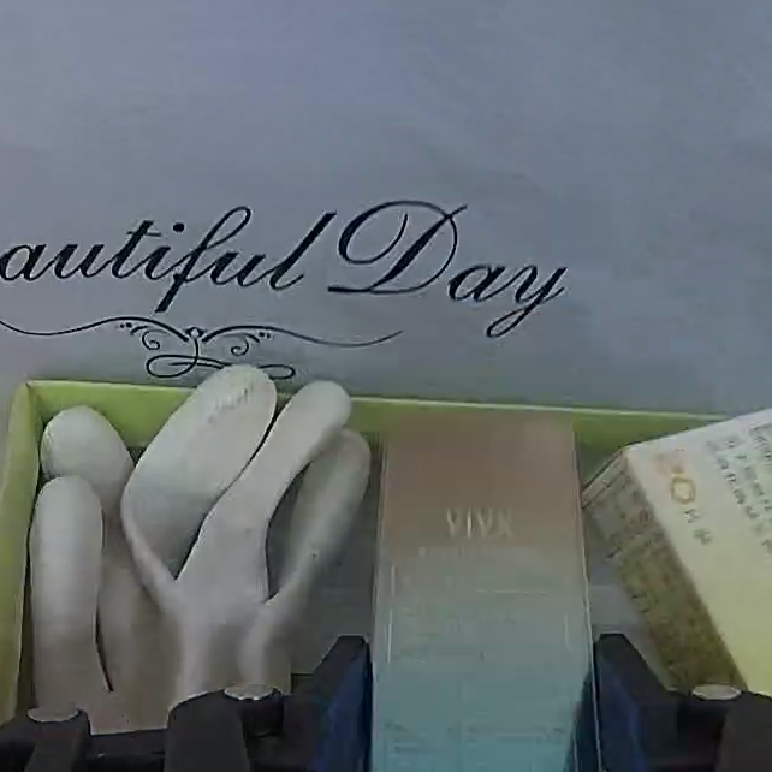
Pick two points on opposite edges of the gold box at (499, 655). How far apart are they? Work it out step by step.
True size ≈ 3.4 cm
Endpoints: (371, 653), (591, 657)
Apparent size = √((591 − 371)² + (657 − 653)²) = 220 px
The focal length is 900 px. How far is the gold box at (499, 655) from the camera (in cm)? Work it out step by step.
Distance = focal length × true size / apparent size = 900 × 3.4 / 220 = 13.9 cm
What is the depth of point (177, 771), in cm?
8.2
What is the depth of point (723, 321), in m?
0.234
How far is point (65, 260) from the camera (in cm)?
18.2
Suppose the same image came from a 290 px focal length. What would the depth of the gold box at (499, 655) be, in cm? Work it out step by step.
Distance = focal length × true size / apparent size = 290 × 3.4 / 220 = 4.5 cm
